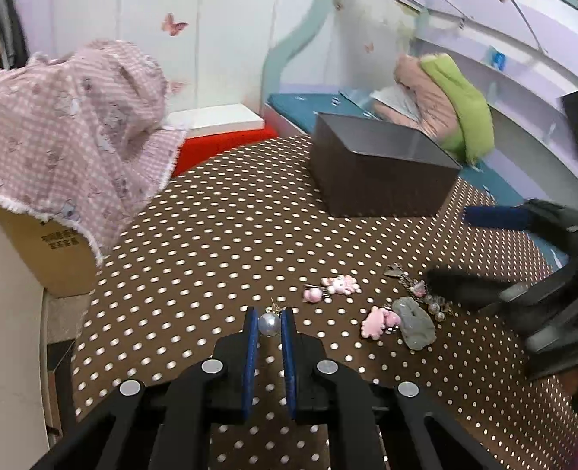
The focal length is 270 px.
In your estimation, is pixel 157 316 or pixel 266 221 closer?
pixel 157 316

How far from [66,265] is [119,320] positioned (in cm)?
88.1

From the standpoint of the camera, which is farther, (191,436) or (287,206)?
(287,206)

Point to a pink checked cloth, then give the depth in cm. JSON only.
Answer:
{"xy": [65, 130], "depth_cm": 42.9}

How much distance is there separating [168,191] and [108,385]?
186mm

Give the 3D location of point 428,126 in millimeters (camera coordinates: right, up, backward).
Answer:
(712, 549, -1128)

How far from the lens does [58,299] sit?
76.5 centimetres

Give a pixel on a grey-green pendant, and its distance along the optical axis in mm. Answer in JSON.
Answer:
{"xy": [417, 324], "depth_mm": 166}

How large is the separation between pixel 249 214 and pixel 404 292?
0.147m

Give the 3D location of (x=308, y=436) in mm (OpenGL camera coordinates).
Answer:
(13, -107, -112)

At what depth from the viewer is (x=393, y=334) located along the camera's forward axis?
166 mm

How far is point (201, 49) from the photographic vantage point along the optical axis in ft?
3.457

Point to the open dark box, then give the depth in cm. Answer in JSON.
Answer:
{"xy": [385, 170], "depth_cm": 21.5}

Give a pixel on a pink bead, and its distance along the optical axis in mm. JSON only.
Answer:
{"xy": [311, 294], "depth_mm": 175}

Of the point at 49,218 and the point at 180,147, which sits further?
the point at 180,147

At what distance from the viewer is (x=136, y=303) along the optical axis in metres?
0.152

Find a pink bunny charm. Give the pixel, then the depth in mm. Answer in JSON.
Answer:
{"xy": [340, 285], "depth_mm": 187}

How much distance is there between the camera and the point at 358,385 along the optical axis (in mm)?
68

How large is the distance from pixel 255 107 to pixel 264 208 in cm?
141.7

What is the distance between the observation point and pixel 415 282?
202 millimetres

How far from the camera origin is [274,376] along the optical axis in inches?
5.35

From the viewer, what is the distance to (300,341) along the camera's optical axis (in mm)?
94

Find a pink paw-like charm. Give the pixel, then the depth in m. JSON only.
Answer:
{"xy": [379, 321], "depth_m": 0.164}
